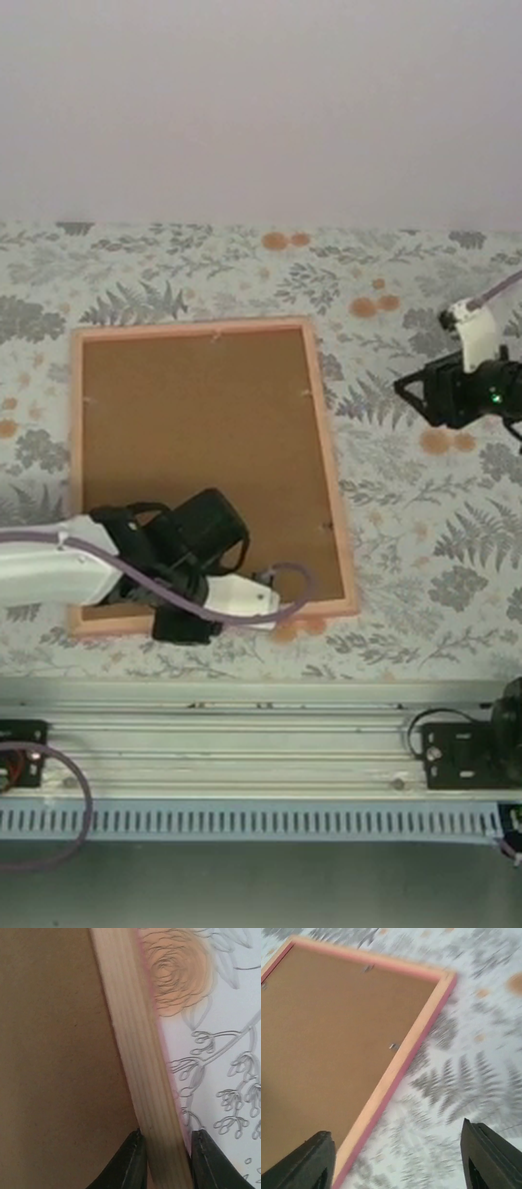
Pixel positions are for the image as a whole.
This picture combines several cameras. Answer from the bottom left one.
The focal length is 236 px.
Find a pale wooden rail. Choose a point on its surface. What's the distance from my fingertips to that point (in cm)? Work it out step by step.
Where the fingertips would meet: pixel (168, 1143), depth ~ 9.5 cm
Pale wooden rail: pixel (142, 1053), depth ~ 9.9 cm
Ahead = object depth - fingertip depth = 9.9 - 9.5 = 0.4 cm
Right of the fingertips ~ -1.1 cm
Down from the fingertips ~ -3.6 cm
Total distance = sqrt(ahead**2 + right**2 + down**2) = sqrt(0.4**2 + (-1.1)**2 + (-3.6)**2) = 3.8 cm
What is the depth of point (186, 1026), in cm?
10.3
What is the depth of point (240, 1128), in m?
0.10
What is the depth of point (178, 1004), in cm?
10.3
